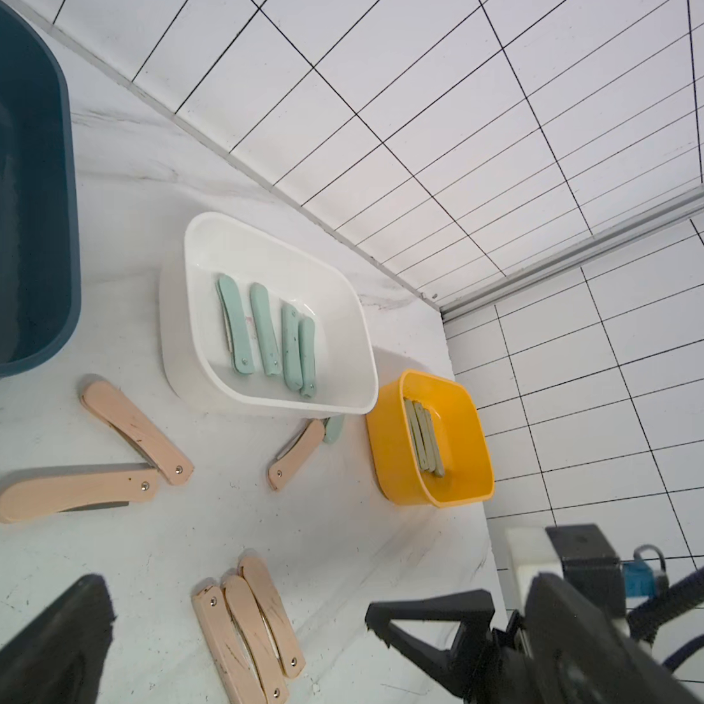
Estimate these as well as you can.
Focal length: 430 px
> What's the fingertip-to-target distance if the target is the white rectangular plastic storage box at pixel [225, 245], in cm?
35.6 cm.
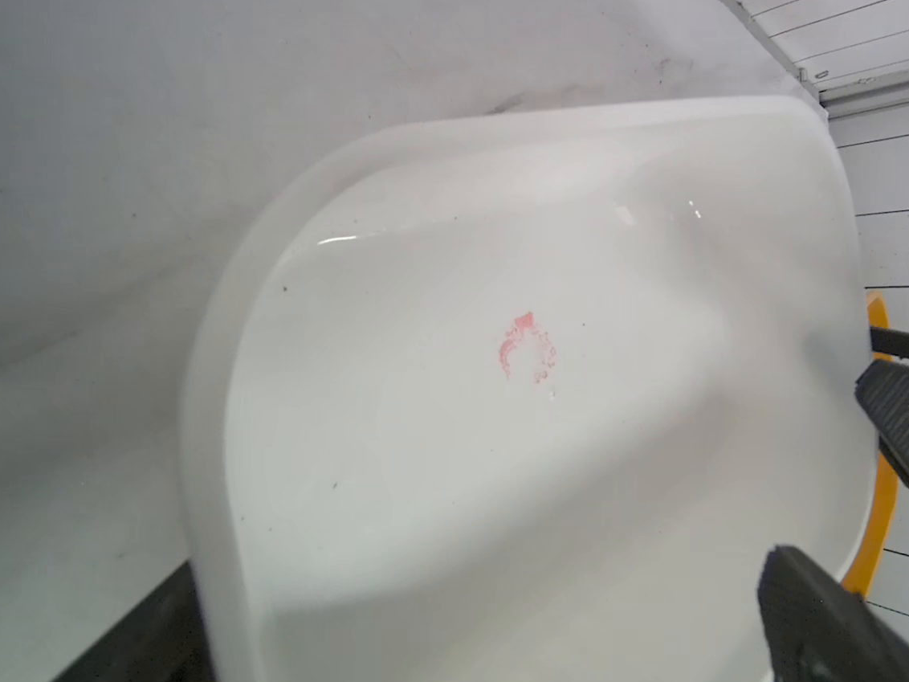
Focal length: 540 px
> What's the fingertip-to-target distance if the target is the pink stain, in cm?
10.6 cm.
